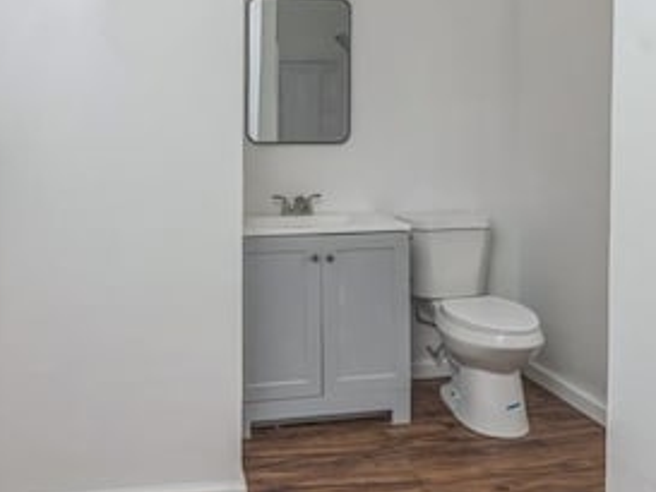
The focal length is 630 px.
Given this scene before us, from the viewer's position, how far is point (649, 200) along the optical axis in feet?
3.56

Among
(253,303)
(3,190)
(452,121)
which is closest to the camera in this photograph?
(3,190)

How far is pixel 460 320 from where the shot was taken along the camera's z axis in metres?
2.71

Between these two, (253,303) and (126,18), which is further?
(253,303)

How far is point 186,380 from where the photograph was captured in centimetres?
206

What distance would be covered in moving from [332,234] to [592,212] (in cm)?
113

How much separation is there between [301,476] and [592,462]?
1.09 m

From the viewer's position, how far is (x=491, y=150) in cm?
328

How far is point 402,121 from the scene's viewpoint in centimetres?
312

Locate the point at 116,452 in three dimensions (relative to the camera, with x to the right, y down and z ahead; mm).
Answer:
(-680, 638, 2039)

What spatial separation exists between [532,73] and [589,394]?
1471 mm

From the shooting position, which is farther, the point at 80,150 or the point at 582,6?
the point at 582,6

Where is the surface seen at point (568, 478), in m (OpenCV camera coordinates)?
(0.81, 0.78, 2.51)

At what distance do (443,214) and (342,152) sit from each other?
1.88 feet

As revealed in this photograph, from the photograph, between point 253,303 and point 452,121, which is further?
point 452,121

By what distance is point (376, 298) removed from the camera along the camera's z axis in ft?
8.90

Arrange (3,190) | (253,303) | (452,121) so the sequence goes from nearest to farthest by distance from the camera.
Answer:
1. (3,190)
2. (253,303)
3. (452,121)

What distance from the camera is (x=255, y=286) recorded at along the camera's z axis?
8.26 ft

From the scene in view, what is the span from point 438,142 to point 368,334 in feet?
3.49

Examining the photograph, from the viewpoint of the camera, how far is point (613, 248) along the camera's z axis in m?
1.18

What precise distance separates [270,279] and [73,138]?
101cm

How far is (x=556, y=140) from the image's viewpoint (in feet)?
9.92

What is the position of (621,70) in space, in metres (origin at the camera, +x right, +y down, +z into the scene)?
(0.49, -0.31, 1.12)
